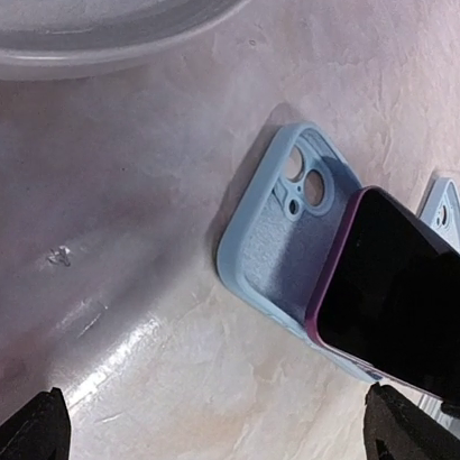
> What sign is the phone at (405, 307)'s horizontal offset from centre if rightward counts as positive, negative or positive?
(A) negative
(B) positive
B
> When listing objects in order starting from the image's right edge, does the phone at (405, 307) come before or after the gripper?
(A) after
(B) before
B
